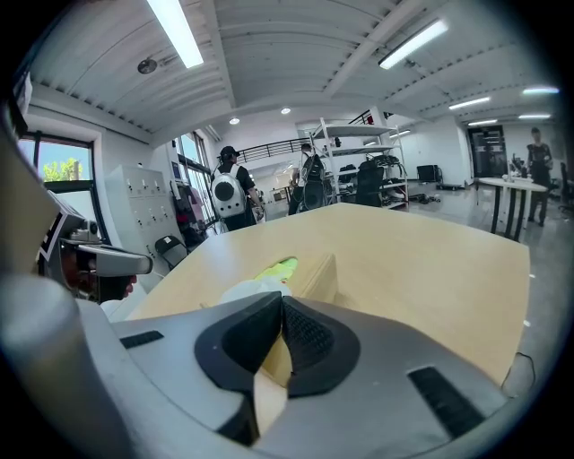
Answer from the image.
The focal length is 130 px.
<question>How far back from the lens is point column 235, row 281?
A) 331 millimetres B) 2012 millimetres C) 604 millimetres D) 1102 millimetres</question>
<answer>A</answer>
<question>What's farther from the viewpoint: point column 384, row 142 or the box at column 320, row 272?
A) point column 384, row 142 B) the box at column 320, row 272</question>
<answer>A</answer>
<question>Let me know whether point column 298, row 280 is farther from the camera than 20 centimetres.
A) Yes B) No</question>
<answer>B</answer>
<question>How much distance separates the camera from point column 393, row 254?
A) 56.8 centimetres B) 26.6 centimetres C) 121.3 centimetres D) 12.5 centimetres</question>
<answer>B</answer>
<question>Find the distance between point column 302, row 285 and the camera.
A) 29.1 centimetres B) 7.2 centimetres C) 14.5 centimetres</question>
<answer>C</answer>
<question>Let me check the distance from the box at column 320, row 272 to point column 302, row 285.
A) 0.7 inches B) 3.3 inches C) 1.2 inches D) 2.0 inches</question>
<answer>C</answer>
